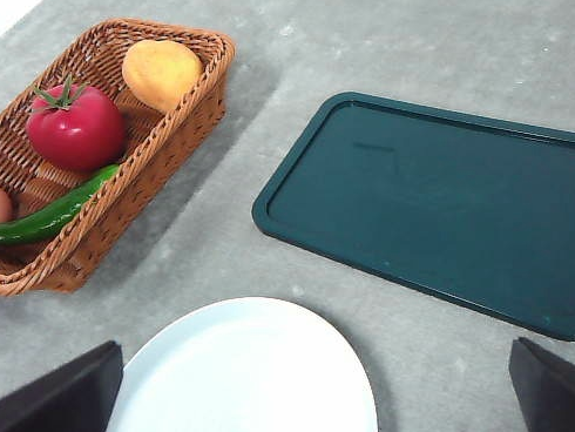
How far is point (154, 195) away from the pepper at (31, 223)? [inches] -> 4.0 in
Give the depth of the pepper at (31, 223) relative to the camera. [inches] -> 17.8 in
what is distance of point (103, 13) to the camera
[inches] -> 28.7 in
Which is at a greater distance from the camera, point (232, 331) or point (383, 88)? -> point (383, 88)
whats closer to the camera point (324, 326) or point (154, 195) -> point (324, 326)
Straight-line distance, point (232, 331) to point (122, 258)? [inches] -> 5.4 in
